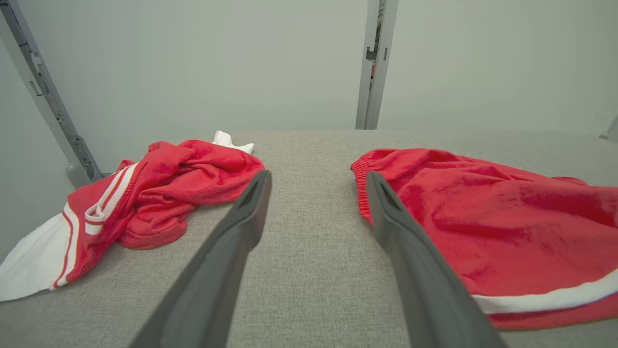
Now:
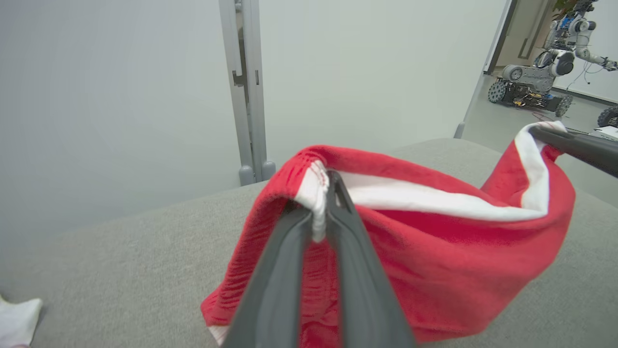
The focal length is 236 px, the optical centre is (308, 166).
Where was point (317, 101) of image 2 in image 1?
[435, 81]
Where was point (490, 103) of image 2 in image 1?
out of view
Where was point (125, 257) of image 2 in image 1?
[292, 141]
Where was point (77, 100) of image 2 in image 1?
[261, 59]
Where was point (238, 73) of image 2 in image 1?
[371, 49]
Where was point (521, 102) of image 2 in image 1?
out of view
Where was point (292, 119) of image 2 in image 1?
[408, 95]
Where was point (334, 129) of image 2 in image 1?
[446, 111]
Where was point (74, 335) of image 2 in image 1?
[270, 162]
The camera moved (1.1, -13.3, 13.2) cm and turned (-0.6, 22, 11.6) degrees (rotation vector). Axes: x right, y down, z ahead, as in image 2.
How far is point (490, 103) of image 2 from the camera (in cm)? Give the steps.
Match in image 1: out of view, so can't triangulate
Depth by eye ≈ 232.8 cm
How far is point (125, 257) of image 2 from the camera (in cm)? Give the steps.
Match in image 1: (292, 141)
Lens distortion: too large to triangulate
Depth by eye ≈ 26.5 cm
